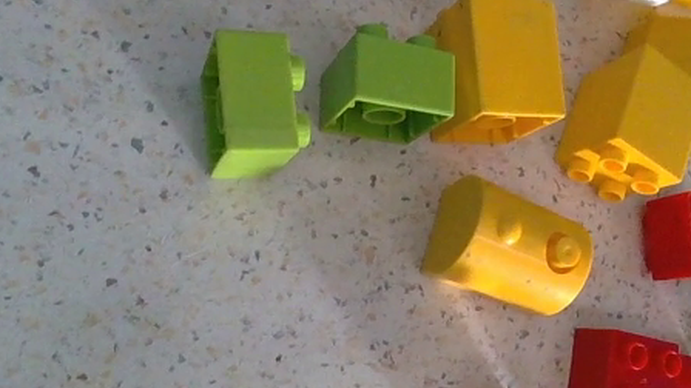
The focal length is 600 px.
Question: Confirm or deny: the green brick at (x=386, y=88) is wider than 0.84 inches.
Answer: yes

